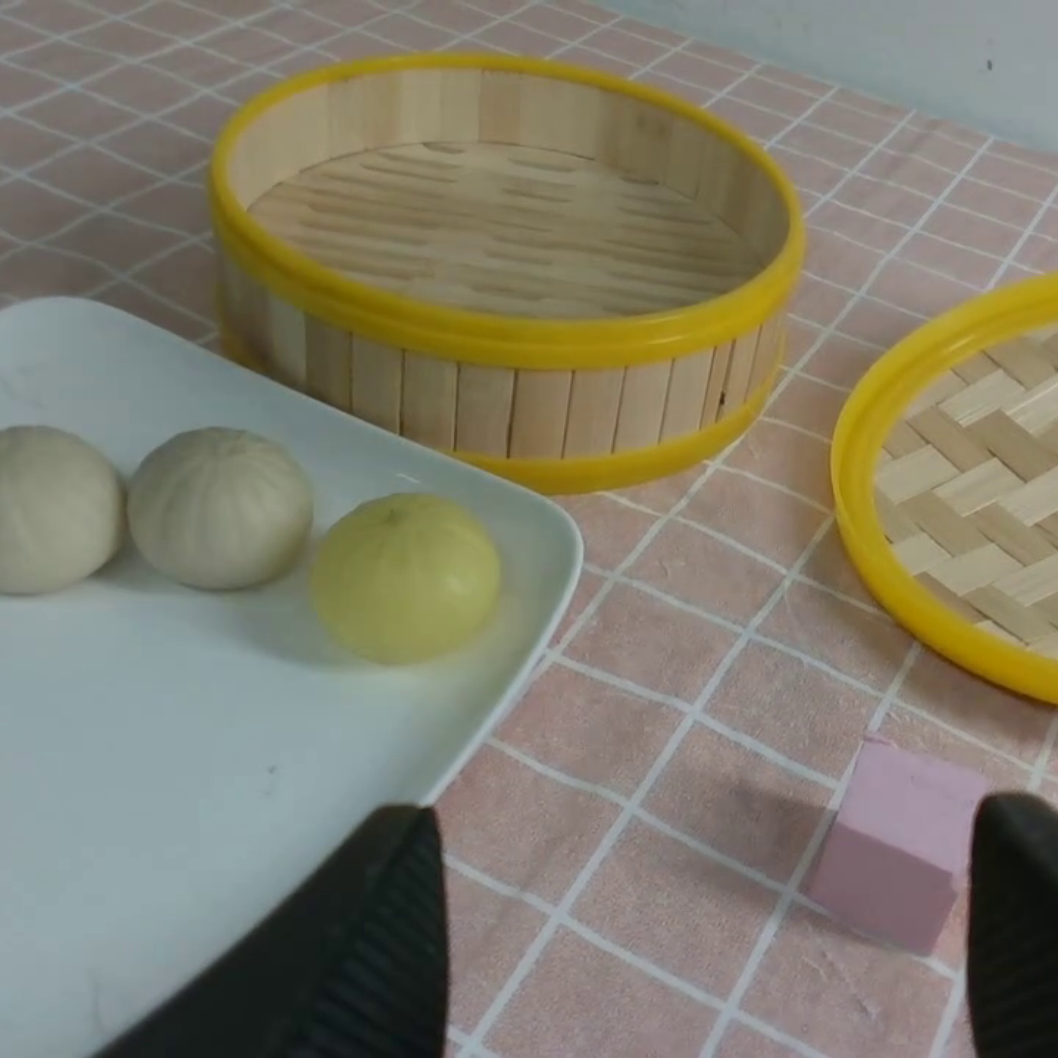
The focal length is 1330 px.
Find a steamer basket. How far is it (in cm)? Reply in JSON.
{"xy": [515, 232], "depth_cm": 55.7}
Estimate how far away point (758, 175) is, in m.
0.55
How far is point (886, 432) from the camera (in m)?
0.51
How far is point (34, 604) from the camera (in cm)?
38.9
